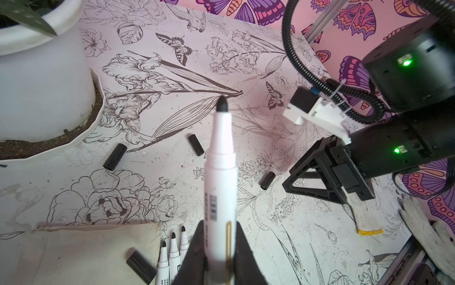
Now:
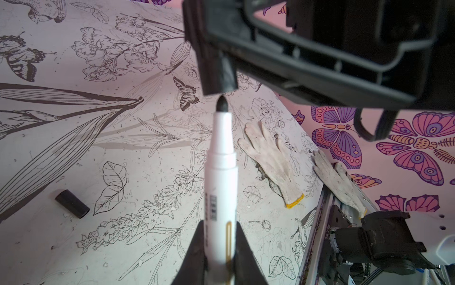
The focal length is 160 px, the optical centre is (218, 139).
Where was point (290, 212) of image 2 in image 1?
[362, 240]
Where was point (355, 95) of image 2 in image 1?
moved
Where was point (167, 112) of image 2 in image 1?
[258, 107]
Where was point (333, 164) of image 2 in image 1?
[432, 221]
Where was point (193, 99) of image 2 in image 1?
[278, 103]
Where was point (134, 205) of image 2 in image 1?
hidden
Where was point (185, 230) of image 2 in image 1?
[259, 200]
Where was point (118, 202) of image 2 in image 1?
hidden
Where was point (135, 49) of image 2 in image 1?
[242, 56]
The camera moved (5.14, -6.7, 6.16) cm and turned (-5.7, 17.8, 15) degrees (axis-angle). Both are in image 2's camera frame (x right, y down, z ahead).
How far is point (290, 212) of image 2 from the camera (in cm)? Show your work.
In image 1: (362, 240)
Lens distortion: small, but non-square pixels can throw off triangulation
Depth ≈ 36.5 cm
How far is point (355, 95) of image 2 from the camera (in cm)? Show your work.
In image 1: it moved, so can't triangulate
Depth ≈ 5.8 cm
